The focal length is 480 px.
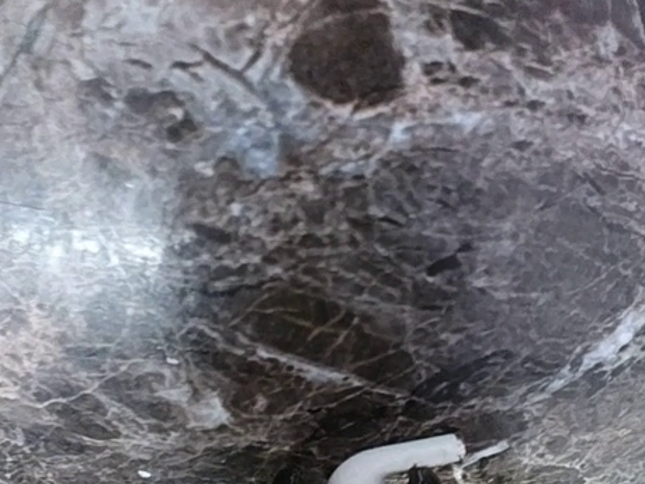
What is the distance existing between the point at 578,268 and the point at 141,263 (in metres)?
0.075

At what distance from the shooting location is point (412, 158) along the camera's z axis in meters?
0.068

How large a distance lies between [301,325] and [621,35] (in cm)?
7.1

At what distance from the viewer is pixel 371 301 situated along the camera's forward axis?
3.08 inches

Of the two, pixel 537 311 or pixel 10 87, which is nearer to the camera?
pixel 10 87

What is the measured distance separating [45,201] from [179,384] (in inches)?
1.58

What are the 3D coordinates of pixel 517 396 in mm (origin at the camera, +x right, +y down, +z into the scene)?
(40, 32, 90)

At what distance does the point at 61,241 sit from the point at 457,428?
8.3 cm

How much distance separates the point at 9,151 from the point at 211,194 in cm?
3.4

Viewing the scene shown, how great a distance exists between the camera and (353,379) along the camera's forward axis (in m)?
0.085

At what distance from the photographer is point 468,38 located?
2.41 inches

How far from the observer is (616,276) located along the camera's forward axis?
7.9 cm

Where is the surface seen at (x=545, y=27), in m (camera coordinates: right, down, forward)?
(0.032, -0.032, 0.060)

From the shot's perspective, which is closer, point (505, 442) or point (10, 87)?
point (10, 87)

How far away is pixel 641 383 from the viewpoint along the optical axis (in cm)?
9.3

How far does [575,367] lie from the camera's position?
0.289 ft

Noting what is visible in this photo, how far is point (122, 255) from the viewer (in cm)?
7.2

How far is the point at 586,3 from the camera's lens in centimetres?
5.9

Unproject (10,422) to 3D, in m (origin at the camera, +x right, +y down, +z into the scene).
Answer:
(-0.071, 0.040, 0.088)

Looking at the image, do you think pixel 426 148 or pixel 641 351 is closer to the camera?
pixel 426 148

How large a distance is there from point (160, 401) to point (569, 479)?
0.341 ft
